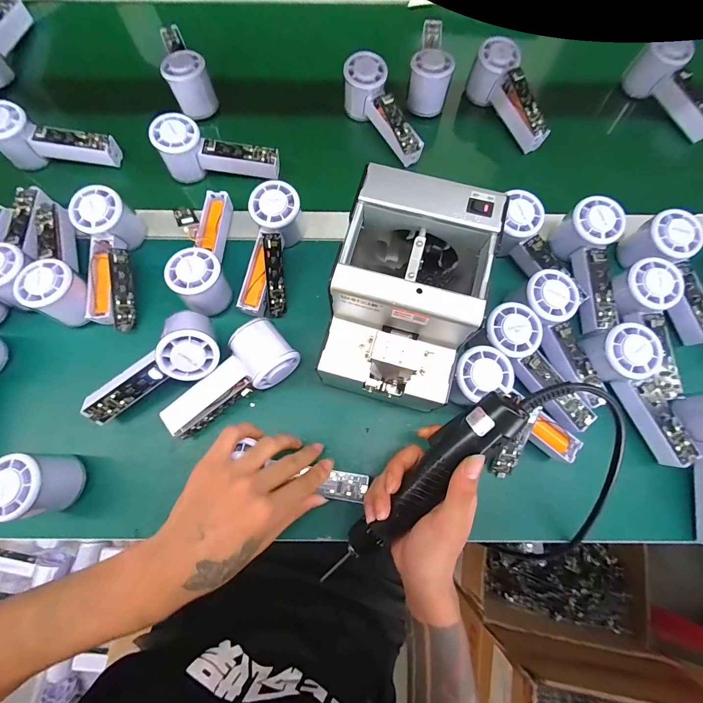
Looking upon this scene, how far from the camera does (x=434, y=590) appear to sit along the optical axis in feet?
0.946

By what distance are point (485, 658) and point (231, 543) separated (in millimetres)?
750

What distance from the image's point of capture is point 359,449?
15.09 inches

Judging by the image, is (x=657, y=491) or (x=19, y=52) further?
(x=19, y=52)

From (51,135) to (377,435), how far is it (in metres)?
0.556

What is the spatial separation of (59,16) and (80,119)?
0.494 ft

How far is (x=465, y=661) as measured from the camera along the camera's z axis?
306 mm

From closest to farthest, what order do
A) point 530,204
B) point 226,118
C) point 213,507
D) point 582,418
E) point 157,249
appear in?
point 213,507 < point 582,418 < point 530,204 < point 157,249 < point 226,118

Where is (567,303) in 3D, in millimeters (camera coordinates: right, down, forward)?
(225, -50, 368)

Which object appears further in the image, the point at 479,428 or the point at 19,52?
the point at 19,52

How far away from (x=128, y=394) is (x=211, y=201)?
24.7cm

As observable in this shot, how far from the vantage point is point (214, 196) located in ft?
1.442

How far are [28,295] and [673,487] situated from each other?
704 mm

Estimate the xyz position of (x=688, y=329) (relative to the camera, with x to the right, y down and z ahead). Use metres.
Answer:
(0.384, -0.025, 0.402)

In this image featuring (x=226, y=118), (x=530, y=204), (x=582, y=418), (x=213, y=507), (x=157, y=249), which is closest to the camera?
(x=213, y=507)

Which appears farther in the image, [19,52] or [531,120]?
[19,52]

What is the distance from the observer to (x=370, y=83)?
1.526 ft

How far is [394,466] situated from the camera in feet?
1.062

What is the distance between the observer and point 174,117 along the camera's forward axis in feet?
1.423

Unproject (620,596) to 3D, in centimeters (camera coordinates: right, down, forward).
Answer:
(63.5, 57.8, 83.1)

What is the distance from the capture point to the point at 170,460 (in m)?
0.384

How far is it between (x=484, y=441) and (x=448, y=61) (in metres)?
0.492

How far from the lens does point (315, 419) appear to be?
394mm
